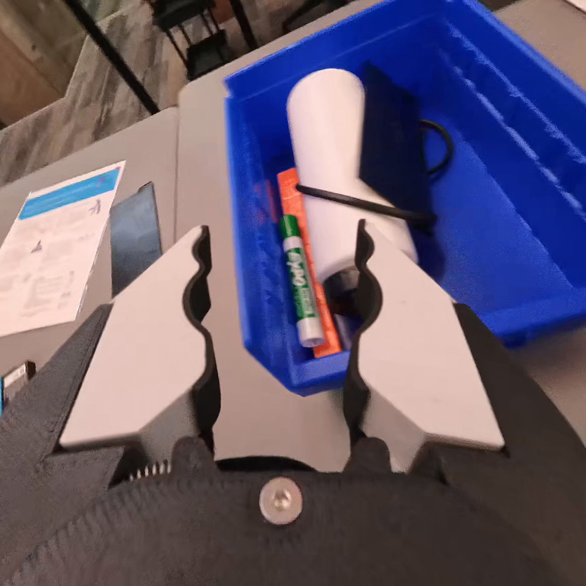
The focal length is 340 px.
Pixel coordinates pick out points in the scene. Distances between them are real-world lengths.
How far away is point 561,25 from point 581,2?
0.03m

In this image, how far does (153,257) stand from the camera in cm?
41.6

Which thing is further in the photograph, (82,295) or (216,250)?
(82,295)

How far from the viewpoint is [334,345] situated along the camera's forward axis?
25.5 cm

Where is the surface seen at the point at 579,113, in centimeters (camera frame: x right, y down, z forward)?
(15.8, -10.0, 18.7)

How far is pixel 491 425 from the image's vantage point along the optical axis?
0.07 metres

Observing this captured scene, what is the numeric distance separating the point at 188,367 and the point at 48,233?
0.58 metres

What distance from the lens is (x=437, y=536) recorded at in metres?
0.05

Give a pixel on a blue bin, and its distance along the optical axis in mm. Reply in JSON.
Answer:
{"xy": [566, 135], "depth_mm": 201}

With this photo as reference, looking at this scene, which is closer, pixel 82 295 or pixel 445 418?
pixel 445 418

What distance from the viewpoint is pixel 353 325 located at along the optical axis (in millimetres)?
273

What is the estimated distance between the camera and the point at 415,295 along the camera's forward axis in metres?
0.10

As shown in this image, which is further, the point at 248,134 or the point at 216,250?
the point at 216,250

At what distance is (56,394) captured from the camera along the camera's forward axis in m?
0.07

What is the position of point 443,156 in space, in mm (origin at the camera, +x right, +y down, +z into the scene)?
(140, -129, 316)

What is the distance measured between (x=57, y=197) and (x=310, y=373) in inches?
22.36

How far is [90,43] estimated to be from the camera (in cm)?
294.3

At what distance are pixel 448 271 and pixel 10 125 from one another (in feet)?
11.94
